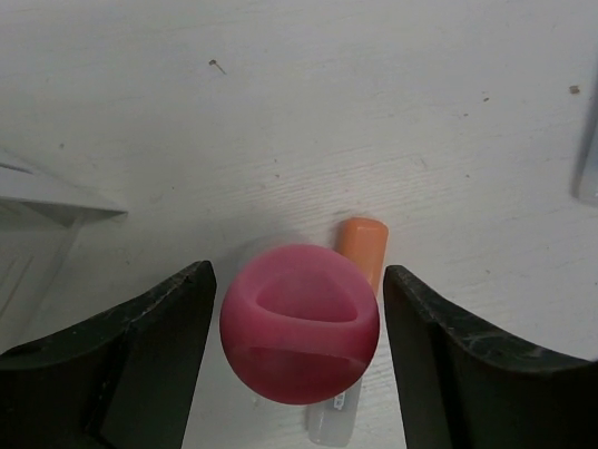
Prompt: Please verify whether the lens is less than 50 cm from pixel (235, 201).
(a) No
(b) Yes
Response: (b) Yes

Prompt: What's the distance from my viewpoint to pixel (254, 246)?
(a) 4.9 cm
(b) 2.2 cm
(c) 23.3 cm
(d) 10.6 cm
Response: (c) 23.3 cm

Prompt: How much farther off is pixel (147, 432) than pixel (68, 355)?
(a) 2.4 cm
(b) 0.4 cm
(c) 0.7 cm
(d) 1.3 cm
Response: (a) 2.4 cm

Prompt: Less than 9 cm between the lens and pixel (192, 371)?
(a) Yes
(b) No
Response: (b) No

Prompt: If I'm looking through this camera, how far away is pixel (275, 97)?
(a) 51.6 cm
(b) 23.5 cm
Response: (b) 23.5 cm

